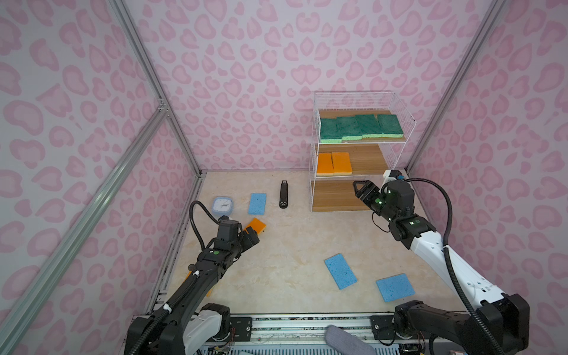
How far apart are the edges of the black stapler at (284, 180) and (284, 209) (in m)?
0.151
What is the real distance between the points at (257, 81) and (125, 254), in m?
0.796
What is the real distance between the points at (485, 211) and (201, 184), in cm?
125.7
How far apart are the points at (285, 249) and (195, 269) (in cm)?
44.5
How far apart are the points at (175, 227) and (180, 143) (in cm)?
40.8
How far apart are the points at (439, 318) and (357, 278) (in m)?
0.344
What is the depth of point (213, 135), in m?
1.091
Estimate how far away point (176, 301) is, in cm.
46.3
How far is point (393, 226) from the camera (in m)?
0.589
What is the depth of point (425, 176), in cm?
114.2
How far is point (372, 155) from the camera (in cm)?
93.3
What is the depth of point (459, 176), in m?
0.915
